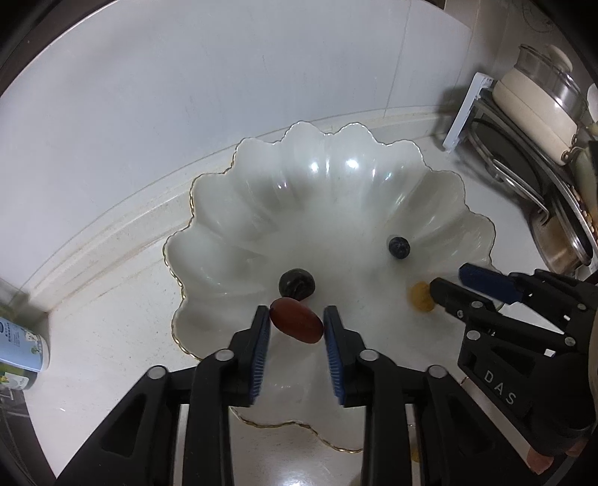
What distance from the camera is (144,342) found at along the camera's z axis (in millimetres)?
183

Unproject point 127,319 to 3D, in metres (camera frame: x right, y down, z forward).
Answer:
(-0.182, 0.070, 0.192)

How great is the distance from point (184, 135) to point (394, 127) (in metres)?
0.285

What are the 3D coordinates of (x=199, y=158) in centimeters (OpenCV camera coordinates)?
(-9.8, -9.6, 20.3)

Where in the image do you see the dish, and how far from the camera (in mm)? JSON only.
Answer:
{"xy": [262, 194], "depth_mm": 221}

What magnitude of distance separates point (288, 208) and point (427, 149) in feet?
0.925

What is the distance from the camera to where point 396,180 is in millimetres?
227

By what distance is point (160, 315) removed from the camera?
0.196m

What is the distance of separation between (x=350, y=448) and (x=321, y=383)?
0.064 metres

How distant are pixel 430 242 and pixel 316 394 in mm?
184

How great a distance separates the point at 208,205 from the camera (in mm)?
185

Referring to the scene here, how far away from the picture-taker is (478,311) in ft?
0.289

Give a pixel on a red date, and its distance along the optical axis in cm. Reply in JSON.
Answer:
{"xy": [296, 324], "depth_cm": 11.5}

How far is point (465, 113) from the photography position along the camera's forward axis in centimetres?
22.8

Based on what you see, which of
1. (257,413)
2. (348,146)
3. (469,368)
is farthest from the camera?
(348,146)

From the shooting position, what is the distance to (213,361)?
0.235 feet

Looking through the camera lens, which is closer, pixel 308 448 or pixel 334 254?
pixel 308 448

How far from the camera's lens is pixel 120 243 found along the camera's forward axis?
0.671ft

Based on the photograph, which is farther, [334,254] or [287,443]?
[334,254]
